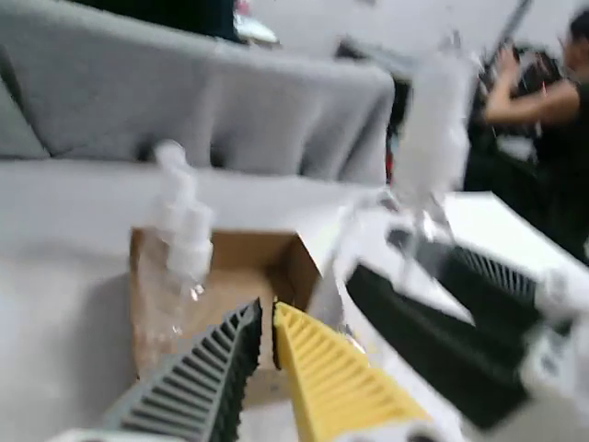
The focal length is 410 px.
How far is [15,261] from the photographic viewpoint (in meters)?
0.353

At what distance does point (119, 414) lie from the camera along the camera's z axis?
0.257 ft

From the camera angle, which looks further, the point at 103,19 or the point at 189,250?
the point at 103,19

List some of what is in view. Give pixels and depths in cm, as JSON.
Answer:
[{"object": "box", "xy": [231, 277], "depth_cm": 39.6}]

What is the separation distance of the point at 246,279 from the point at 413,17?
241.7 centimetres

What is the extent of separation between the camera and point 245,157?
1.816 ft

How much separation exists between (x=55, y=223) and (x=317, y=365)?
38.7cm

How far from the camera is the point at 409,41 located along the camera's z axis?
7.999 ft

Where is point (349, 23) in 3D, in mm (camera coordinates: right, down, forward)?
(297, -1101, 2310)

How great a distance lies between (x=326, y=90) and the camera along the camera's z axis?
49.5 cm

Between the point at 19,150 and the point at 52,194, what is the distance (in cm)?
6.9

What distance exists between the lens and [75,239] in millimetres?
391

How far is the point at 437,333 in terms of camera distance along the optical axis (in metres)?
0.127

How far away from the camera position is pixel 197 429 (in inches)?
3.05

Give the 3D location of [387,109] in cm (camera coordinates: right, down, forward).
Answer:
(12.4, -15.3, 56.1)

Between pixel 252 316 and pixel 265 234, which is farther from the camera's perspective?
pixel 265 234

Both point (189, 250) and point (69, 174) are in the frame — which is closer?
point (189, 250)

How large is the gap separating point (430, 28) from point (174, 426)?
107.45 inches
